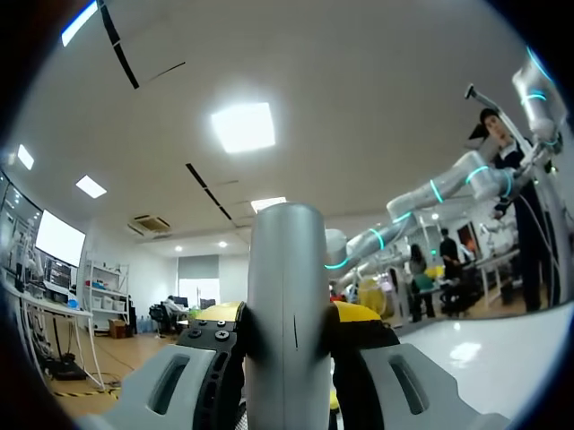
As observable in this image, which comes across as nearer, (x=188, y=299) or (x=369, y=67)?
(x=369, y=67)

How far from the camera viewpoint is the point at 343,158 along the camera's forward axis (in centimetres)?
250.0

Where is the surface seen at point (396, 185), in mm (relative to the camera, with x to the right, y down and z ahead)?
(2046, -704, 3249)

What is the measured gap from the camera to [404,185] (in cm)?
326.6

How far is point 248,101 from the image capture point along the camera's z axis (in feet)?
5.08

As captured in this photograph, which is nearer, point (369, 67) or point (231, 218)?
point (369, 67)

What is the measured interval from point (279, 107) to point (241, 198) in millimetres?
1773

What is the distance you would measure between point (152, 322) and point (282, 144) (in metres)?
5.20

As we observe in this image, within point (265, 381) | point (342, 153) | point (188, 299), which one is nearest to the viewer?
point (265, 381)

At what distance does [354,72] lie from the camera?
1313mm

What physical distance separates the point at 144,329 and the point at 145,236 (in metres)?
2.46

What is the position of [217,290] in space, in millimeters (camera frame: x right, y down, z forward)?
(-2056, 1911, 4751)

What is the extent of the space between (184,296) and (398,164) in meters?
6.09

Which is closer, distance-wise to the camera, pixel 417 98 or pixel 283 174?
pixel 417 98

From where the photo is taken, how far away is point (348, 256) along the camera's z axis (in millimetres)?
617

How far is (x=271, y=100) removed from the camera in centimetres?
158.6

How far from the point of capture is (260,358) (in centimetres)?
7.5

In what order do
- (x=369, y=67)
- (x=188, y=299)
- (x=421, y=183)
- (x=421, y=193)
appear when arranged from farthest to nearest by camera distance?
(x=188, y=299)
(x=421, y=183)
(x=369, y=67)
(x=421, y=193)

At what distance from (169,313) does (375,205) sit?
5729mm

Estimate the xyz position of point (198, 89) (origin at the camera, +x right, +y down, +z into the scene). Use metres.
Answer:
(-0.859, -1.230, 1.278)

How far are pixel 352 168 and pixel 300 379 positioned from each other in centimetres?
295.9

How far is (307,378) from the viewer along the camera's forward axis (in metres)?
0.07

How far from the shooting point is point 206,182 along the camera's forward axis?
8.407 ft
